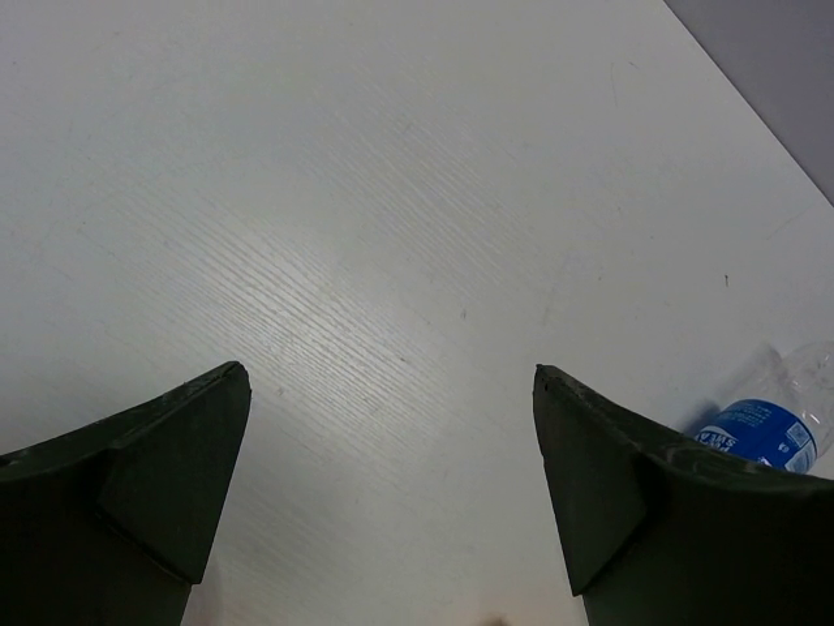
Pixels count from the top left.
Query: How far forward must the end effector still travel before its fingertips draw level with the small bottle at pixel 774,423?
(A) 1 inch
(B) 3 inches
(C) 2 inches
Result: B
